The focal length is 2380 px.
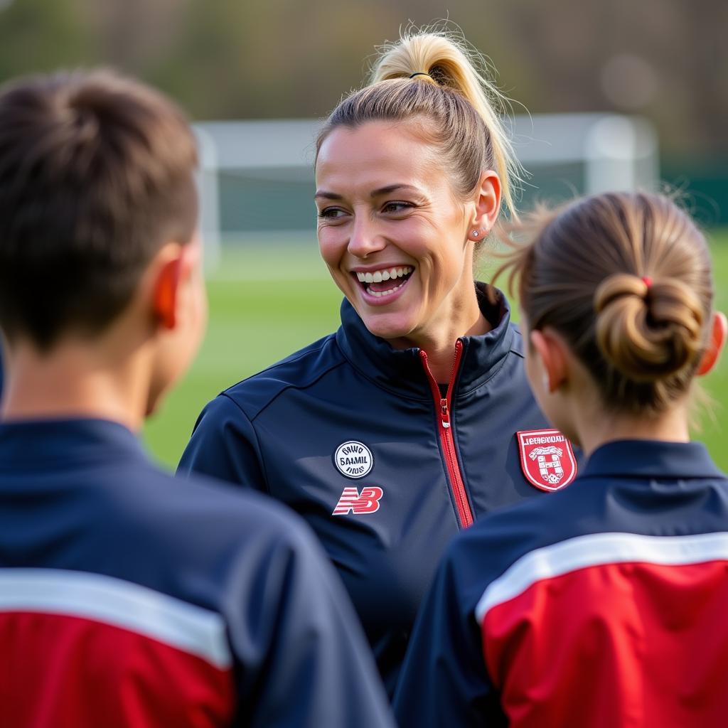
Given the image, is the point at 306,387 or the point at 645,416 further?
the point at 306,387

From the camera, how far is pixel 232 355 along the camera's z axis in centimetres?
3042

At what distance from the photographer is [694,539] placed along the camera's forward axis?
3.99 m

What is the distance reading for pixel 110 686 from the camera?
10.5ft

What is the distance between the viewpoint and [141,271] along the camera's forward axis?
3.45 m

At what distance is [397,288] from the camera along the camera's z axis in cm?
646

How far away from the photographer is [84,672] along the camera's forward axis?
3.21 meters

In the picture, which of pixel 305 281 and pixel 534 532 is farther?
pixel 305 281

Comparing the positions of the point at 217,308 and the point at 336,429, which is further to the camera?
the point at 217,308

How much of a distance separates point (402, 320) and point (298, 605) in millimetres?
3076

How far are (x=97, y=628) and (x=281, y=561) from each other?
0.27 m

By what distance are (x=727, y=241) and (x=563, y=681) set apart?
54.4m

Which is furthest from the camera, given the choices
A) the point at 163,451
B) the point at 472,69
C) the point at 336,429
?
the point at 163,451

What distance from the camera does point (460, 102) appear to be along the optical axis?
22.5 ft

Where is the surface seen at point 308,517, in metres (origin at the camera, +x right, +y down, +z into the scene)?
(-0.13, 0.37, 5.69)

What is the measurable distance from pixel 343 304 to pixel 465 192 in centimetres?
52

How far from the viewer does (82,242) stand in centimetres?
333

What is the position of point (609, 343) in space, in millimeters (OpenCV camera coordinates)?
(412, -35, 3996)

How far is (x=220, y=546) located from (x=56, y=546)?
0.23 meters

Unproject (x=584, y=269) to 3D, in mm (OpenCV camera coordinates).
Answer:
(387, -166, 4176)

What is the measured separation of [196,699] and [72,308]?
59 centimetres

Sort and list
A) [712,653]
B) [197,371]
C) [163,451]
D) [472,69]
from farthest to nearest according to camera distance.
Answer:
1. [197,371]
2. [163,451]
3. [472,69]
4. [712,653]

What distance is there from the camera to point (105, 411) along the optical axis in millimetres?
3428
